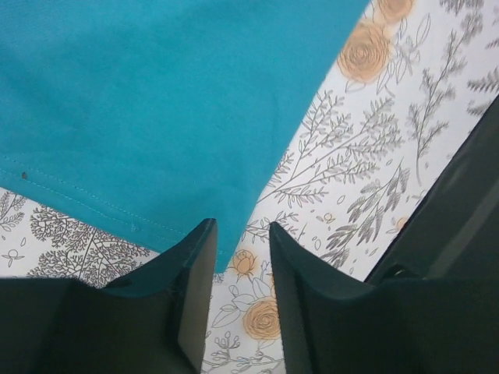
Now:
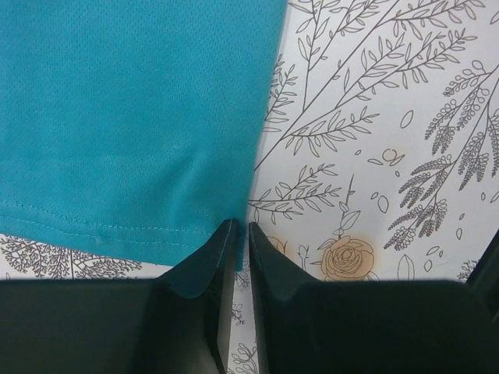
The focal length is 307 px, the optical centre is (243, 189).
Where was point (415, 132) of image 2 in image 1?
[343, 207]
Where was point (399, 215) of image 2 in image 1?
[324, 253]
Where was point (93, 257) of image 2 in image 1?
[112, 240]
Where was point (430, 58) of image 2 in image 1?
[358, 171]
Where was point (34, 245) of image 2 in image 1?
[65, 219]
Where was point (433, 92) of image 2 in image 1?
[356, 189]
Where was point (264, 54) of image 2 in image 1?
[280, 143]
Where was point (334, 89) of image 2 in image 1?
[310, 173]
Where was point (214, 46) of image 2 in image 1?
[255, 128]
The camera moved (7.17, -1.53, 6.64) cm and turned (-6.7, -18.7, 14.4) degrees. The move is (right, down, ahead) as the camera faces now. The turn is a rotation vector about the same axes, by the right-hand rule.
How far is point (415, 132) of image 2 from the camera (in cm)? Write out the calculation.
In image 1: (343, 207)
Lens distortion: small
With the camera's turn undone = (343, 207) rotated by (6.7, 18.7, -14.4) degrees = (469, 126)
Shift in x = 469 - 415 = 54 px
Pixels from centre = 469 - 243 = 226 px
Depth = (focal length · move right - pixels from centre · move ahead) / shift = (307 · 7.17 - 226 · 6.64) / 54 = (2201.19 - 1500.64) / 54 = 700.55 / 54 = 13.0 cm
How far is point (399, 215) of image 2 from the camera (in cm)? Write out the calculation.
In image 1: (324, 253)
Lens distortion: small
With the camera's turn undone = (324, 253) rotated by (6.7, 18.7, -14.4) degrees = (455, 185)
Shift in x = 455 - 399 = 56 px
Pixels from centre = 455 - 243 = 212 px
Depth = (focal length · move right - pixels from centre · move ahead) / shift = (307 · 7.17 - 212 · 6.64) / 56 = (2201.19 - 1407.68) / 56 = 793.51 / 56 = 14.2 cm
